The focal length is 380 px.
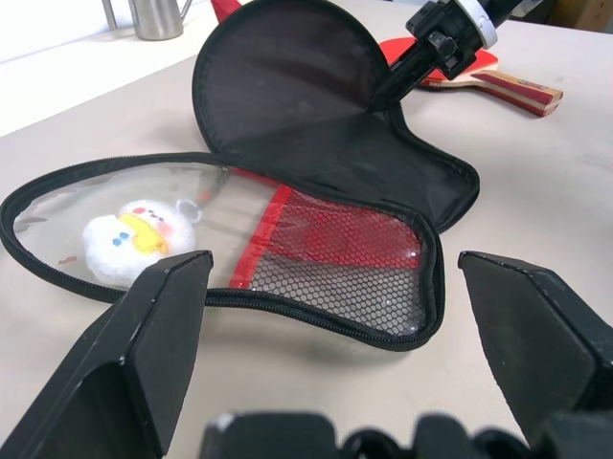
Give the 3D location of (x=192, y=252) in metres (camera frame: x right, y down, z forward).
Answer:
(-0.029, 0.005, 0.097)

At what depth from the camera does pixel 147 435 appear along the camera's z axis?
0.066 meters

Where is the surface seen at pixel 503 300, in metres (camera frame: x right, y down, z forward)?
(0.044, 0.015, 0.084)

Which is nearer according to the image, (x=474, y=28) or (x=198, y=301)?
(x=198, y=301)

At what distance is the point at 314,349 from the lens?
20.5cm

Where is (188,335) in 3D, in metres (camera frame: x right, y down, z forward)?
(-0.026, 0.022, 0.083)

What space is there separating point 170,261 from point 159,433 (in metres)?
0.036

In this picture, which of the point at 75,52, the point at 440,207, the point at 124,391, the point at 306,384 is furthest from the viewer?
the point at 75,52

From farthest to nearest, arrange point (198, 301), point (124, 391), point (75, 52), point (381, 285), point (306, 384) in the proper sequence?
point (75, 52)
point (381, 285)
point (306, 384)
point (198, 301)
point (124, 391)

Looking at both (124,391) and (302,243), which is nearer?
(124,391)

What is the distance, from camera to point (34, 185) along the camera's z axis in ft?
0.863

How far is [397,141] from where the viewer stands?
350 millimetres

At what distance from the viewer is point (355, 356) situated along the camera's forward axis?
20.3 centimetres

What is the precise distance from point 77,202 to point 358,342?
236 millimetres

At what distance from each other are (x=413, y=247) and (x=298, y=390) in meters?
0.120

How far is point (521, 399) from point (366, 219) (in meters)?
0.195

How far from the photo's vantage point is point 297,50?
345 mm

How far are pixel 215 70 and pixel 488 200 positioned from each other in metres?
0.252

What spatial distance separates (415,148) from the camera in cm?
34.4

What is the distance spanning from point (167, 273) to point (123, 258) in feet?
0.536

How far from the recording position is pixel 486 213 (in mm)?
291

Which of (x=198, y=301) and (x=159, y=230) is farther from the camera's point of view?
(x=159, y=230)

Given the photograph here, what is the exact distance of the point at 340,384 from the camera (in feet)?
0.629
